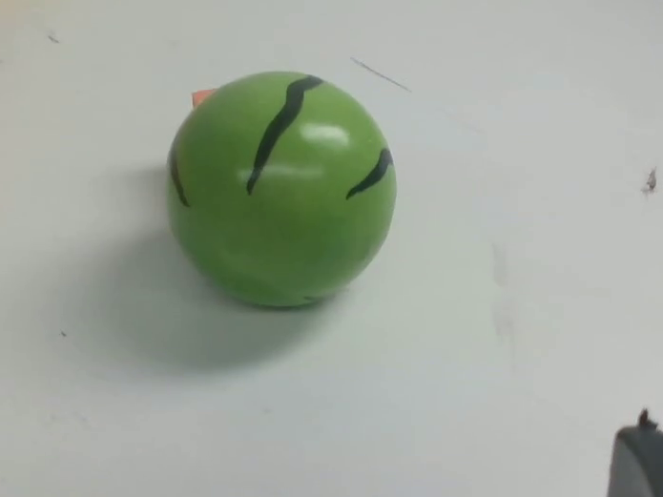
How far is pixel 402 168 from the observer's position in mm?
349

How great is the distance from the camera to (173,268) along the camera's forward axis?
11.88 inches

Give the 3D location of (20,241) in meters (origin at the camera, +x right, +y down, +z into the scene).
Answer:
(-0.112, -0.002, 0.312)

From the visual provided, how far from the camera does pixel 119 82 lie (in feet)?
1.29

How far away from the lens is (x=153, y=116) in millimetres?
374

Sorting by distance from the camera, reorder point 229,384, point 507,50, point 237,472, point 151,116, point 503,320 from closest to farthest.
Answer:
point 237,472, point 229,384, point 503,320, point 151,116, point 507,50

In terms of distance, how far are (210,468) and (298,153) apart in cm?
9.2

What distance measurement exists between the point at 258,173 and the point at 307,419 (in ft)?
0.24

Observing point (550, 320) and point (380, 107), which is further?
point (380, 107)

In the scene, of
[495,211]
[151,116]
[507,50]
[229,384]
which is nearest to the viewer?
[229,384]

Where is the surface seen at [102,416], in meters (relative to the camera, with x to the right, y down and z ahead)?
(-0.068, 0.050, 0.254)

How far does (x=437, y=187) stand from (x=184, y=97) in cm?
12.3

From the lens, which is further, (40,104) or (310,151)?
(40,104)

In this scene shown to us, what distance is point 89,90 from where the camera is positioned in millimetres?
389

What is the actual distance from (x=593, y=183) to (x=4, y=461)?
0.776 ft

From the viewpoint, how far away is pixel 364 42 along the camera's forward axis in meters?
0.42

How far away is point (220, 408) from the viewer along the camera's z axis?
10.08 inches

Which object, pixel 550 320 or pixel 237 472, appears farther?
pixel 550 320

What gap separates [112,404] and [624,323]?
16.7cm

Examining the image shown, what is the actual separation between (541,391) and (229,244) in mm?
105

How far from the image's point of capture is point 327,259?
25.3 cm

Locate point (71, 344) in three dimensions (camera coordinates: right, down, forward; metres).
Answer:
(-0.083, 0.031, 0.275)

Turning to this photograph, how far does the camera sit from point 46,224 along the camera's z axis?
0.32 metres
